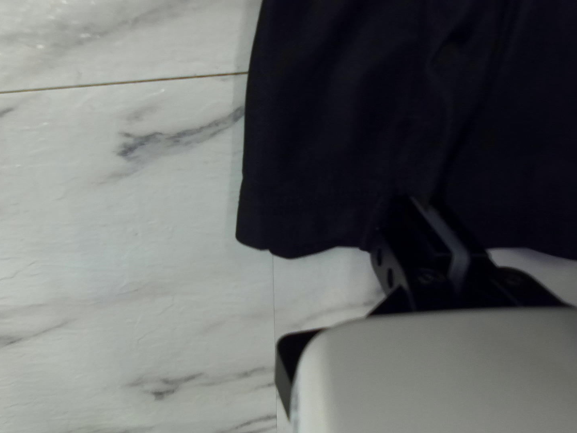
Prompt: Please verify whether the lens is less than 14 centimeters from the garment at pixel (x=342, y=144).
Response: No.

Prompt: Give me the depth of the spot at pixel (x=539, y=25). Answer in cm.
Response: 19.0 centimeters.

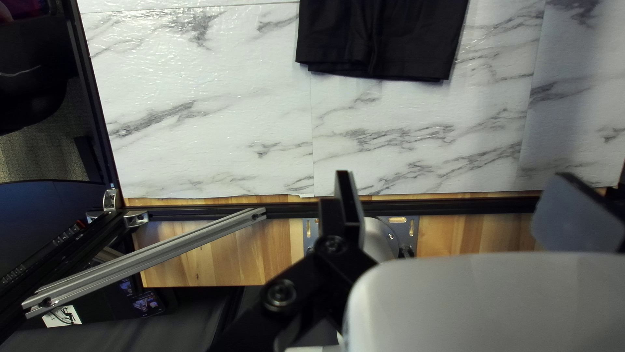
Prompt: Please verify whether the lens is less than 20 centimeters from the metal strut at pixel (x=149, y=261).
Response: No.

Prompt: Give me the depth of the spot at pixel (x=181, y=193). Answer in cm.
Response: 54.5 centimeters.

